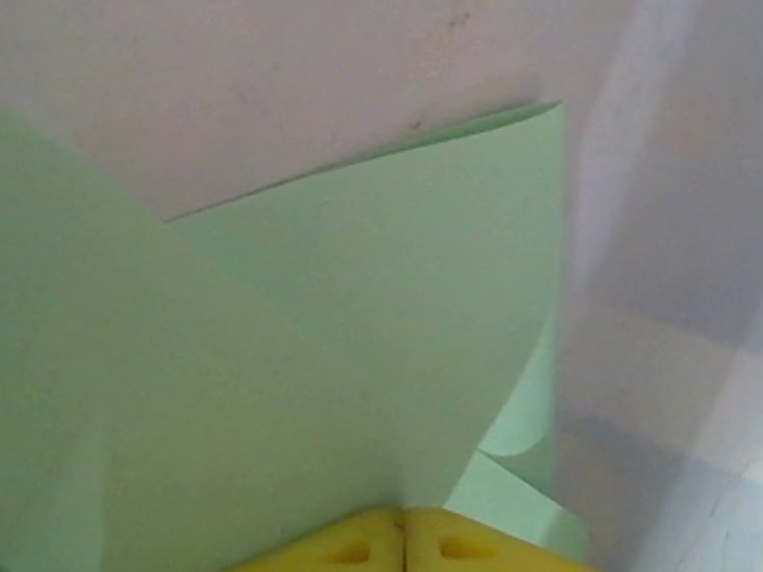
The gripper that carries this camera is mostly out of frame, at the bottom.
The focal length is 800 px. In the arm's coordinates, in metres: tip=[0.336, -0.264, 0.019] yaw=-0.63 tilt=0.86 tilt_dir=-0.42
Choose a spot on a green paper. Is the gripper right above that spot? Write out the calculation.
Green paper: pixel (135, 399)
Where the gripper would land: (385, 538)
Gap right in the picture: about -0.030 m
Gap up in the picture: about 0.030 m
Picture right, in the arm's axes = (cos(yaw), sin(yaw)) = (cos(-0.63), sin(-0.63)) = (0.808, -0.589)
Picture up, in the arm's axes = (-sin(yaw), cos(yaw)) = (0.589, 0.808)
Move = gap right * picture right + gap up * picture up = -0.030 * (0.808, -0.589) + 0.030 * (0.589, 0.808) = (-0.007, 0.042) m
New position = tip + move = (0.336, -0.264) + (-0.007, 0.042) = (0.329, -0.222) m
Distance to move = sqrt((-0.007)^2 + 0.042^2) = 0.043 m
Lined up (within 0.02 m)? 0.043 >= 0.02, so no
